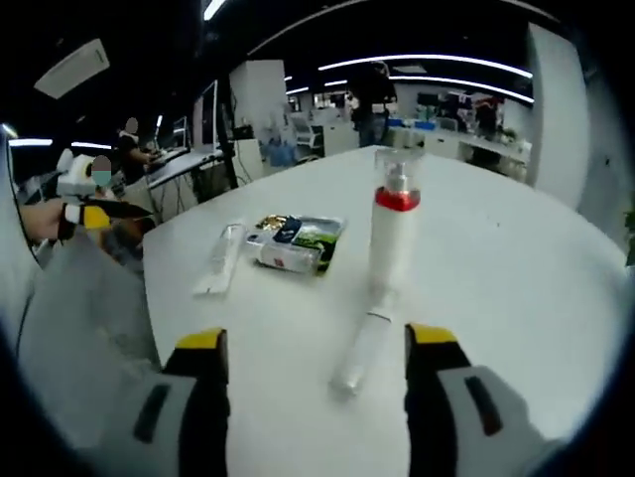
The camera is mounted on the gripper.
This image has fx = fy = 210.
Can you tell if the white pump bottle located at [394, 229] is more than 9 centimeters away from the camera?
Yes
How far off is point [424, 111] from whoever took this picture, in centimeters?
403.6 centimeters
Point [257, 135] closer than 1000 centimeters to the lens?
Yes
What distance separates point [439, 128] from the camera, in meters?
2.390 meters
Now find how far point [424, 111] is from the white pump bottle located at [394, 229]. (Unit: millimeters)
5673 millimeters
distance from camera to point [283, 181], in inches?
25.0 inches
